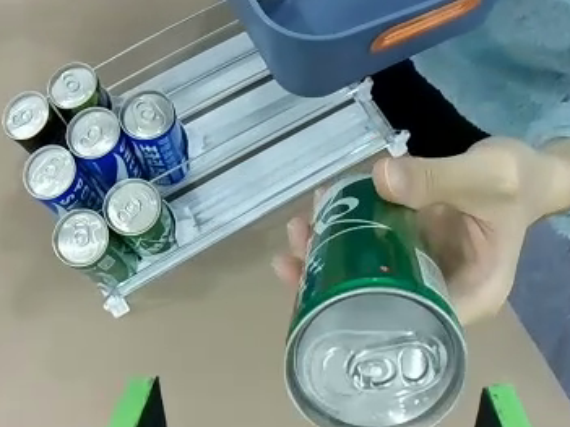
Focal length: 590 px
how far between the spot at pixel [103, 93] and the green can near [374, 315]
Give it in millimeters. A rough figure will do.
roughly 478 mm
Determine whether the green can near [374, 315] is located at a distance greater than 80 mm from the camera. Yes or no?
yes
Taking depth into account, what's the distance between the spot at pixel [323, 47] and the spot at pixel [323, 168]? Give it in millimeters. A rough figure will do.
roughly 339 mm
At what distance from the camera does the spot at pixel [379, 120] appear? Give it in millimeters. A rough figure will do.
roughly 674 mm
